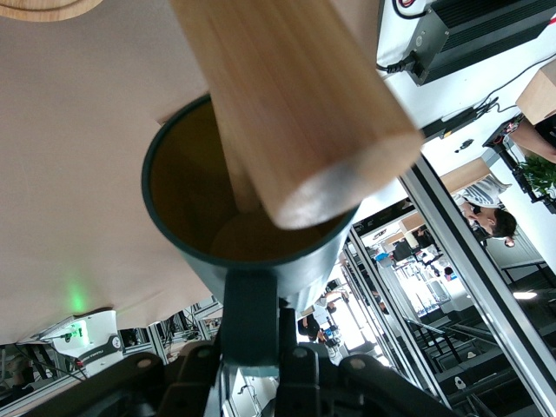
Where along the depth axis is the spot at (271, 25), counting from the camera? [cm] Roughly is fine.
approximately 8 centimeters
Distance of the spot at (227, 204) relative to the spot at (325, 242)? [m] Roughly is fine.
approximately 0.09 meters
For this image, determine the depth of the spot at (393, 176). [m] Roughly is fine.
approximately 0.08 meters
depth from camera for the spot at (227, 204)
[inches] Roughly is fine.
approximately 7 inches
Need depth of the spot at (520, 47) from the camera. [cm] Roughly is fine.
approximately 74 centimeters
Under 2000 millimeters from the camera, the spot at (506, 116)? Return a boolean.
true
